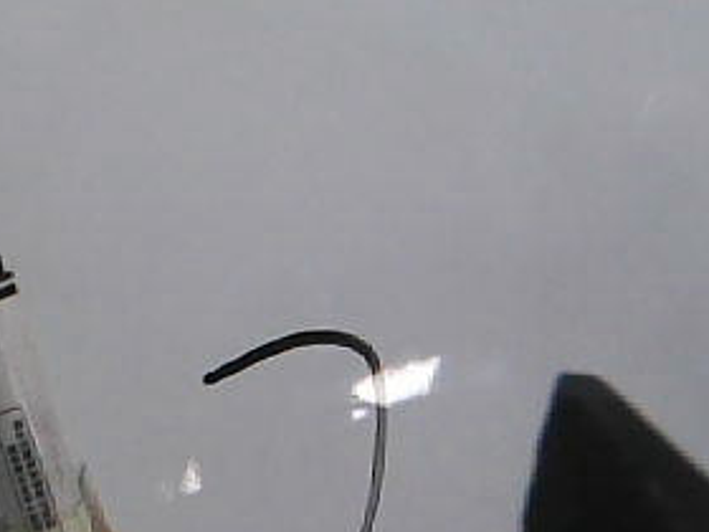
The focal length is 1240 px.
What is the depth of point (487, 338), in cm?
34.6
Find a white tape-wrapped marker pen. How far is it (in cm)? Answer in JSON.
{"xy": [29, 475], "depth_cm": 23.5}
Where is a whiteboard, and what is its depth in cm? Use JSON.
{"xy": [649, 150], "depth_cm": 41.1}
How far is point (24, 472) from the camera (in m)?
0.23
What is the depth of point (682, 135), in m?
0.43
